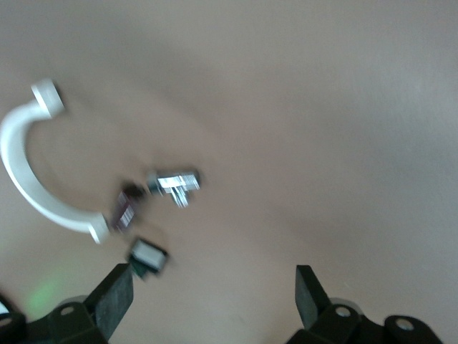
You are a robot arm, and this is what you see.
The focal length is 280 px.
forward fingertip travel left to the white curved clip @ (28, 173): 0.194 metres
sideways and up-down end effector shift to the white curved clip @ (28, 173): left 0.250 metres, up 0.048 metres
